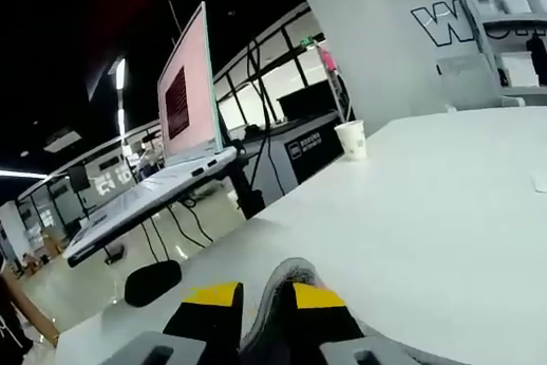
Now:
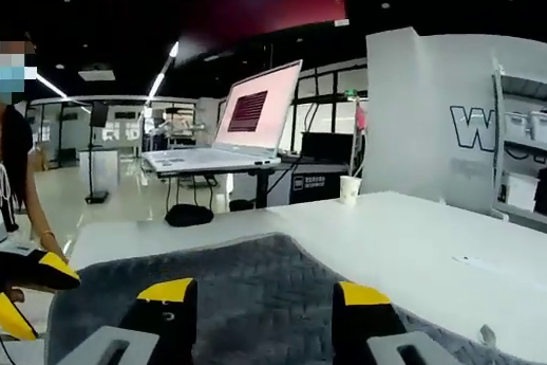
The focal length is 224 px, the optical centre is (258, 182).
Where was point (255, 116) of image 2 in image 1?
[184, 106]
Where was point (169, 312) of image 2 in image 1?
on the gripper
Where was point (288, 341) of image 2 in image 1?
out of view
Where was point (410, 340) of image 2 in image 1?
on the gripper
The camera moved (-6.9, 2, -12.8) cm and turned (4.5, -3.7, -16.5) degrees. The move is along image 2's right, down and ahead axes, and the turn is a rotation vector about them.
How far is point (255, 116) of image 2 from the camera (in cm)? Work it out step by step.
In image 1: (184, 106)
Lens distortion: too large to triangulate
Estimated depth ~ 54.5 cm
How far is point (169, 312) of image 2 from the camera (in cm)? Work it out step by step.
In image 1: it moves with the camera, so can't triangulate
Estimated depth ~ 7.1 cm
